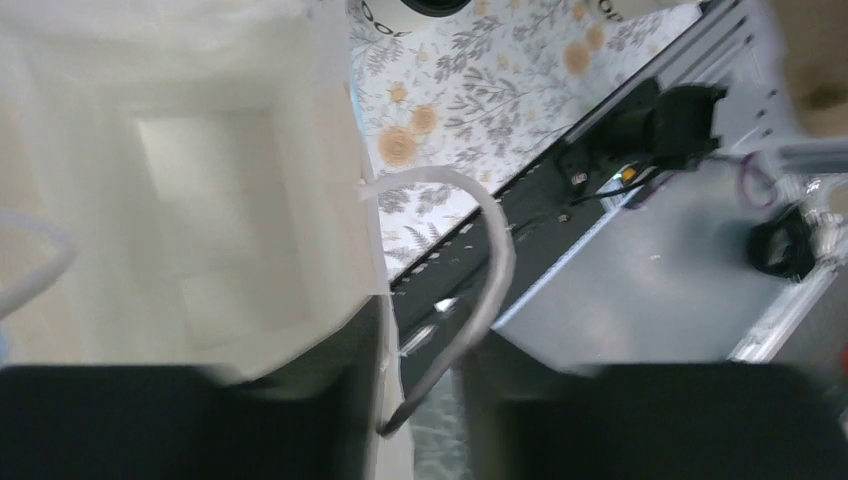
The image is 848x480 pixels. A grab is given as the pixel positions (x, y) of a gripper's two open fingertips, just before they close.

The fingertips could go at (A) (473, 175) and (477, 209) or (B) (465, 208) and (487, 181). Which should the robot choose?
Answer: B

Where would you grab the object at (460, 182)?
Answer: [[464, 205], [487, 181]]

